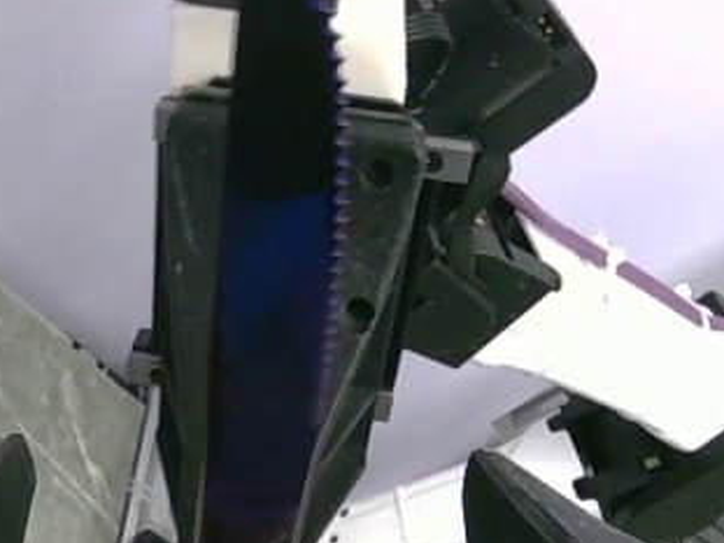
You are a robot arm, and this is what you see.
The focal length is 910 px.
For this image, determine the depth of point x=501, y=294. No need to be exact.
About 36cm.
For this image, determine the depth of point x=517, y=346. No need to be exact.
About 39cm.
For this image, determine the depth of point x=233, y=348. No need to be exact.
About 12cm.
For this image, determine the depth of point x=71, y=168. No need to be exact.
About 73cm.
